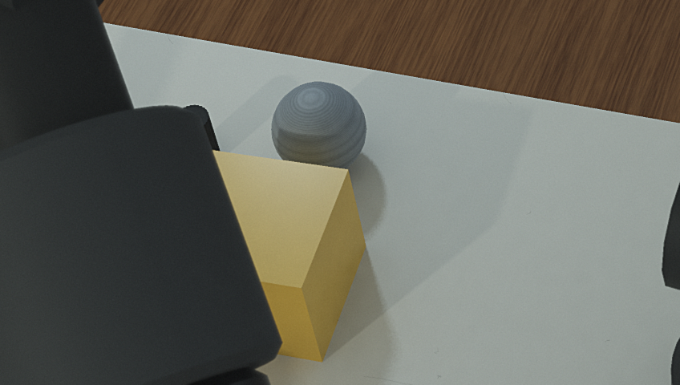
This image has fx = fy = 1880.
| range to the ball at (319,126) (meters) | 0.823 |
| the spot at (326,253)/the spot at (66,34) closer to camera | spot at (66,34) |
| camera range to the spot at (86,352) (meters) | 0.450 |
